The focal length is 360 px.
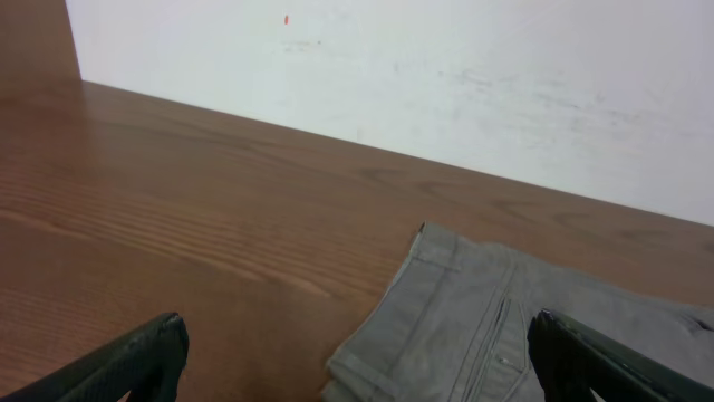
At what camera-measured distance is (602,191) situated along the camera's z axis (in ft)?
1.966

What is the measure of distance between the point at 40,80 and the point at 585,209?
0.867m

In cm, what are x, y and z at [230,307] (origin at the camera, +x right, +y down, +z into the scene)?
(-10.4, 8.5, 29.0)

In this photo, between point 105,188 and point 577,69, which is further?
point 577,69

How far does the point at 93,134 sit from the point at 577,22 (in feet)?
2.177

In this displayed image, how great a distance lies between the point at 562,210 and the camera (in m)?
0.551

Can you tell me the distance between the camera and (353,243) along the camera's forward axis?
0.387 m

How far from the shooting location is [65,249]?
30.6cm

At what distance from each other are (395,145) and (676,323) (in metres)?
0.417

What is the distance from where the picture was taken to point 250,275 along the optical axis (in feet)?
1.061

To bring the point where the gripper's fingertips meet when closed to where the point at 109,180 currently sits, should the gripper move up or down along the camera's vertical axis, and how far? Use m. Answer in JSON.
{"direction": "up", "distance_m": 0.058}

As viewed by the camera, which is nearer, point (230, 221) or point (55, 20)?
point (230, 221)

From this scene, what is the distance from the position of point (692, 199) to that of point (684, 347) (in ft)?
1.190

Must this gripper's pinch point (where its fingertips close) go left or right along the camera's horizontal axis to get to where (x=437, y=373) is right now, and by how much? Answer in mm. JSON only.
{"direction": "right", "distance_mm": 61}

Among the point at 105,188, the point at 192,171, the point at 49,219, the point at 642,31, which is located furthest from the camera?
the point at 642,31

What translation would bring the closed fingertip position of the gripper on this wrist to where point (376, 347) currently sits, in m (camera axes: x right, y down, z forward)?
(0.014, 0.081, 0.189)

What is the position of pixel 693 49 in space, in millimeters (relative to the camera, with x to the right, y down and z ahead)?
(450, -205, 485)

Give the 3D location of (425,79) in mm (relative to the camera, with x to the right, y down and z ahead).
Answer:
(99, -183, 543)

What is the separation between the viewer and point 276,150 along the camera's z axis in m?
0.533

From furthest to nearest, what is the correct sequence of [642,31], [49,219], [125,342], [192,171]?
[642,31] > [192,171] > [49,219] > [125,342]

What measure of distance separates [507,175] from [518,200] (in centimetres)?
6.9

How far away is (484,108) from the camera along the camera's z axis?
0.554 metres

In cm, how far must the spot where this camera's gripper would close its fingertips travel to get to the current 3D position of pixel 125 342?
5.2

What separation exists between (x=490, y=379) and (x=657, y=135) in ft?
1.641

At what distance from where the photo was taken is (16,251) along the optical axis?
29.4cm

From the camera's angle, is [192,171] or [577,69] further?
[577,69]

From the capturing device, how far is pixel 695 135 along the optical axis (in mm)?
539
